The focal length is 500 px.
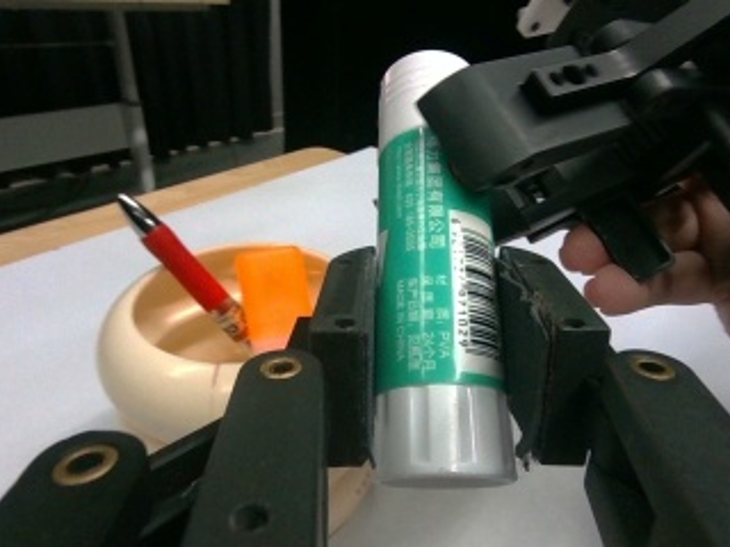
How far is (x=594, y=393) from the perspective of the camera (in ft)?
0.23

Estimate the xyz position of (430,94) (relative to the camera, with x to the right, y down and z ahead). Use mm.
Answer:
(14, -38, 103)

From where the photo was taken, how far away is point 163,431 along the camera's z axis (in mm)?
157

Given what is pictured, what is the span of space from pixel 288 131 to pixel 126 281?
1316 millimetres

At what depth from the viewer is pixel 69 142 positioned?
63.85 inches

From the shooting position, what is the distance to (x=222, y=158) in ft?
7.90

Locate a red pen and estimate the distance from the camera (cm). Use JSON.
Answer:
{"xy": [181, 265], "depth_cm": 19.5}

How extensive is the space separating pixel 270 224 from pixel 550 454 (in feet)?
1.33

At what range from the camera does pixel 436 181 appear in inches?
3.51

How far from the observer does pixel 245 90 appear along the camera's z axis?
99.12 inches

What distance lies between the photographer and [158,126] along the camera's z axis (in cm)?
223.2

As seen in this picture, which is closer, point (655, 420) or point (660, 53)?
point (655, 420)

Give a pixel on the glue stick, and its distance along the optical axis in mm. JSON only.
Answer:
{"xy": [436, 308], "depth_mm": 79}

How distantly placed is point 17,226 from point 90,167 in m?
0.48

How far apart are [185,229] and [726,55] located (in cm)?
41.3

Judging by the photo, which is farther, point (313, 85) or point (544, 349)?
point (313, 85)

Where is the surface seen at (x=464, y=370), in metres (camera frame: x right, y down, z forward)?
(0.015, 0.015, 0.075)

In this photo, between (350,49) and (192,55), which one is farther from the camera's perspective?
(192,55)

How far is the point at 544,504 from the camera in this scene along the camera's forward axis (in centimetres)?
22.6
